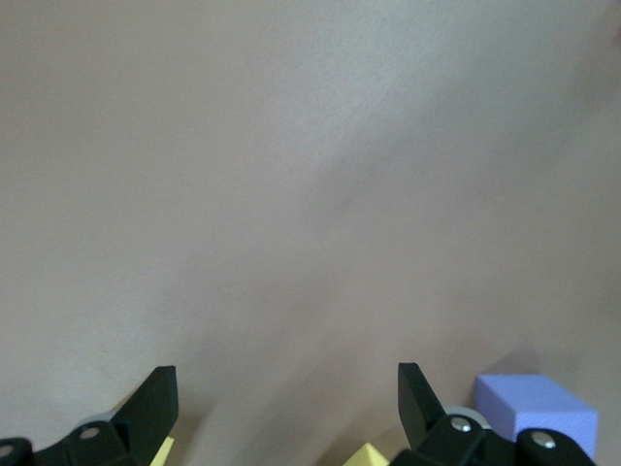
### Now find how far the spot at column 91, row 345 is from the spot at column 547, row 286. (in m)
0.385 m

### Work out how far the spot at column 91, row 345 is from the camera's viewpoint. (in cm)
30.6 cm

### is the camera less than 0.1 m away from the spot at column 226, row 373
no

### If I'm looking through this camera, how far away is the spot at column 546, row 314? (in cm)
32.0 cm

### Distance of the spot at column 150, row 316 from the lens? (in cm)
30.6 cm

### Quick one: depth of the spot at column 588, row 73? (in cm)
30.2 cm

